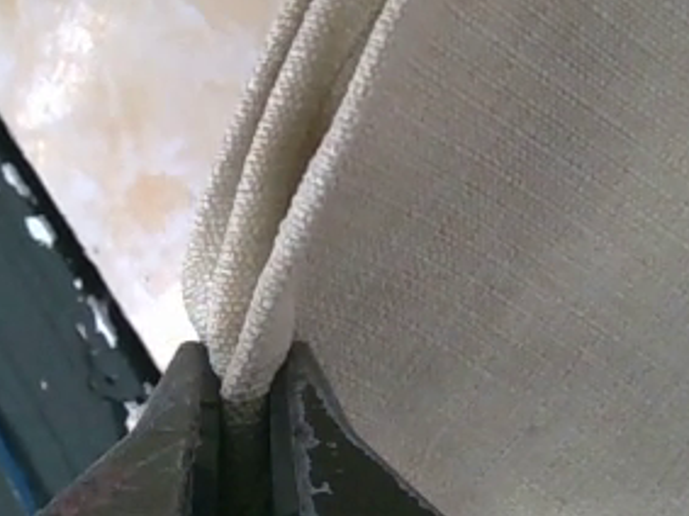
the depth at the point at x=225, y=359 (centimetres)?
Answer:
about 13.1 cm
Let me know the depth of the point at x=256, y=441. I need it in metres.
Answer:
about 0.120 m
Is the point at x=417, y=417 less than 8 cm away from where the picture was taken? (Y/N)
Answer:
N
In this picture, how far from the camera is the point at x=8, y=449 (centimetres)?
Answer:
about 29.7 cm
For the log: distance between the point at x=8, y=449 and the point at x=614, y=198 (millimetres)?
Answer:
about 200 mm
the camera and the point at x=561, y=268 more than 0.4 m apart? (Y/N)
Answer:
N
